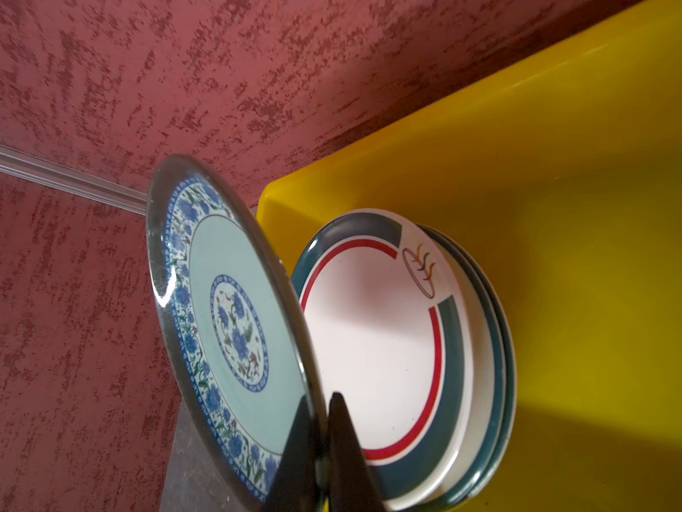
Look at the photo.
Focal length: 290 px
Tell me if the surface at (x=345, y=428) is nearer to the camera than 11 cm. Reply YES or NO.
YES.
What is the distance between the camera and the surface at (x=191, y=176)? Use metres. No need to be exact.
The surface at (x=191, y=176) sits about 0.11 m away.
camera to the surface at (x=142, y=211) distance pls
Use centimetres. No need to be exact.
Its depth is about 58 cm.
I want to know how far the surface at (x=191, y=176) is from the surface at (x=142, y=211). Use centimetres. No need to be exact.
Best guess: 60 cm.
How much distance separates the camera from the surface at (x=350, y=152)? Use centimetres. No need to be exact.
The camera is 21 cm from the surface at (x=350, y=152).
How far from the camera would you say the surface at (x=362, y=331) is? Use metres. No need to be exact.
Depth: 0.21 m.
